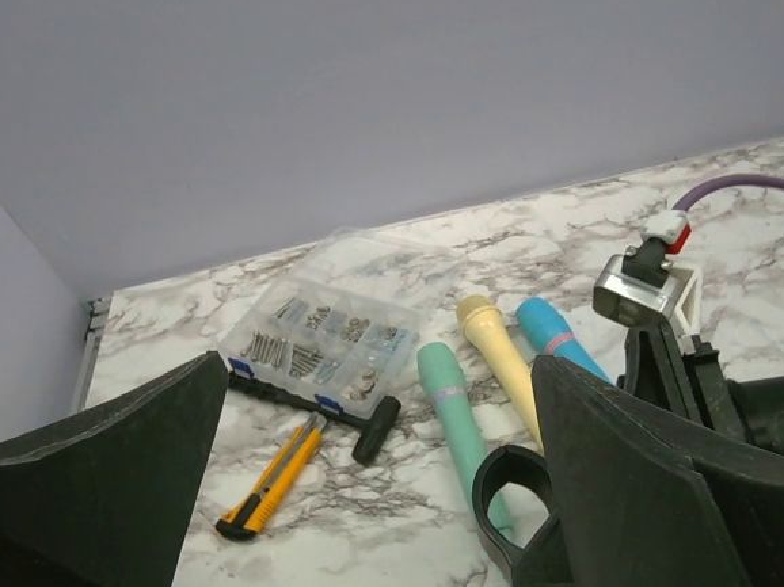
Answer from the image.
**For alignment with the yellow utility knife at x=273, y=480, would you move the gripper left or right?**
Left.

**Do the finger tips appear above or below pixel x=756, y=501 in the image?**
Above.

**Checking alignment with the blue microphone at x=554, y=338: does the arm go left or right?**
Right.

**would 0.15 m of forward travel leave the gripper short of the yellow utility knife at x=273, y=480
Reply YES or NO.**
NO.

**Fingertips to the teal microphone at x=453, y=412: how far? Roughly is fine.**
Roughly 0.37 m.

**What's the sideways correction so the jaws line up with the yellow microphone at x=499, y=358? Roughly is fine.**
Right by 0.10 m.

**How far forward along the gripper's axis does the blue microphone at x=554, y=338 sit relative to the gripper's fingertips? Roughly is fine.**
Roughly 0.24 m.

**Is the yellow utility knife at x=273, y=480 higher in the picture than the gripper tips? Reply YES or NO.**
NO.

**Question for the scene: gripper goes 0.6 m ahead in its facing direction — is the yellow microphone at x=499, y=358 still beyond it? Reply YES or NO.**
NO.

